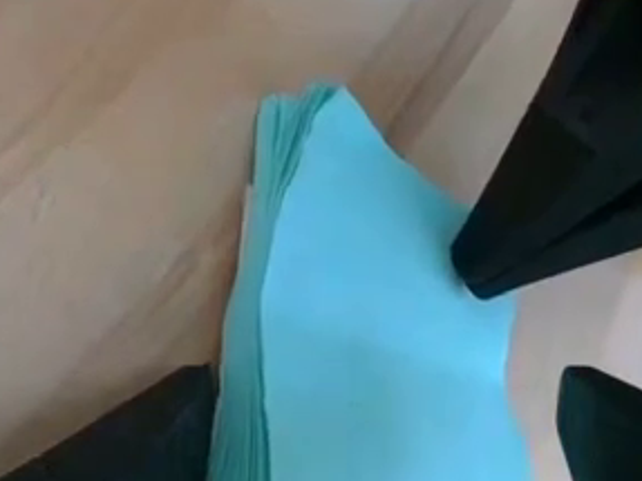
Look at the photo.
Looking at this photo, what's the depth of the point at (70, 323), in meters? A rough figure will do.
About 0.10 meters from the camera.

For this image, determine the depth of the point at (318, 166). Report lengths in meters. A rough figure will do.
The camera is 0.13 meters from the point at (318, 166).

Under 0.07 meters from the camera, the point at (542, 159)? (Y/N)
N

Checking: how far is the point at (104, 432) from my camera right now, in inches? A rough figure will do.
Around 3 inches.

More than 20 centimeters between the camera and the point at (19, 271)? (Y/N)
N

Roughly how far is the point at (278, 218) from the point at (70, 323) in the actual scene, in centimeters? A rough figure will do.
Approximately 4 centimeters.

